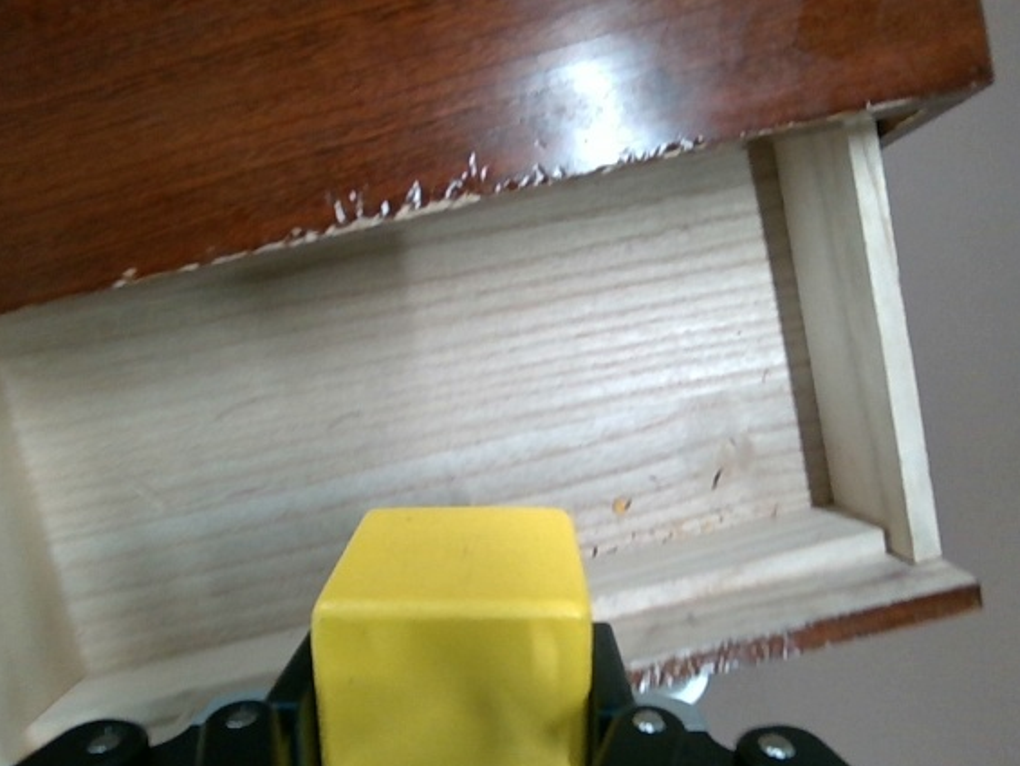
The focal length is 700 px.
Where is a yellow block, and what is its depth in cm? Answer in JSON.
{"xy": [455, 629], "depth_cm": 12.2}
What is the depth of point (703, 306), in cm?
26.9
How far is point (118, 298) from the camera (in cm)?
25.6
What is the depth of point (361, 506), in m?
0.269
